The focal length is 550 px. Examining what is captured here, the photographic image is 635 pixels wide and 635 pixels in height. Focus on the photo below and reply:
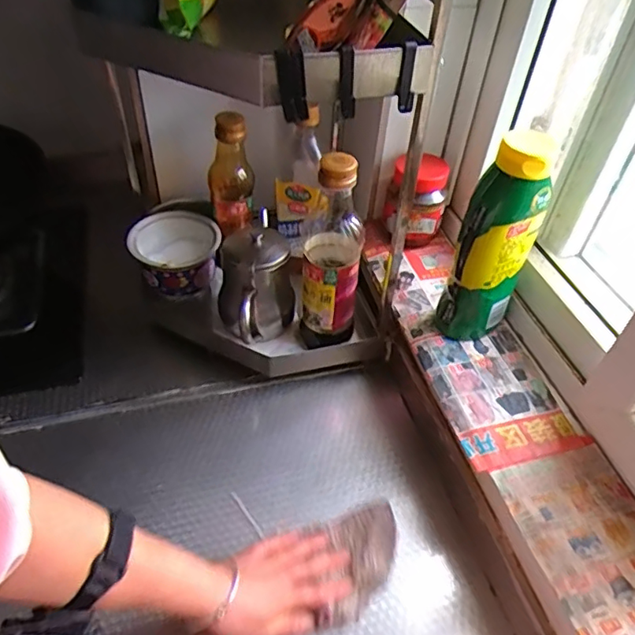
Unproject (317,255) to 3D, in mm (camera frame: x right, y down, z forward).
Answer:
(0, -77, 683)

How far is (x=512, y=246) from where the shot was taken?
0.568 m

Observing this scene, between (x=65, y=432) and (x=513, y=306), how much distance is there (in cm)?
56.7

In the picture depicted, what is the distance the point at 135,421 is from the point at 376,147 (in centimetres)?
47.4

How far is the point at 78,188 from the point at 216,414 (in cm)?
51.3

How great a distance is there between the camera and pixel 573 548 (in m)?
0.485

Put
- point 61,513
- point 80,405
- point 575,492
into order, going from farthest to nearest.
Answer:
point 80,405
point 575,492
point 61,513

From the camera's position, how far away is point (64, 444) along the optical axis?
2.143ft

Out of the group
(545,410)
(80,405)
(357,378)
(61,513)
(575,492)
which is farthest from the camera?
(357,378)

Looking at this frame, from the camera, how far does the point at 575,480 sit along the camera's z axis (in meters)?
0.530

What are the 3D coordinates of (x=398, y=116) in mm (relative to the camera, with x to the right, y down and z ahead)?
(102, -254, 688)

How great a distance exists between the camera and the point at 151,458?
64.8 centimetres

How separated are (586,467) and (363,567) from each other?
24.4 centimetres

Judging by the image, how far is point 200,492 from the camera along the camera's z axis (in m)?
0.624

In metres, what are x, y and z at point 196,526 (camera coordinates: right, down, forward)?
(-0.132, 0.228, 0.595)

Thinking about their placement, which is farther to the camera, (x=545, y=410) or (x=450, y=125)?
(x=450, y=125)

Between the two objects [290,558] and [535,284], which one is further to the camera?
[535,284]

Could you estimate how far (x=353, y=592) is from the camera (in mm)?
544

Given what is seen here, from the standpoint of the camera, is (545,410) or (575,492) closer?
(575,492)

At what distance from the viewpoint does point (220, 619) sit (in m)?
0.470

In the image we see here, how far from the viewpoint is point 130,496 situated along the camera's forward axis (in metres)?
0.612

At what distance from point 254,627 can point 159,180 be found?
69.8cm
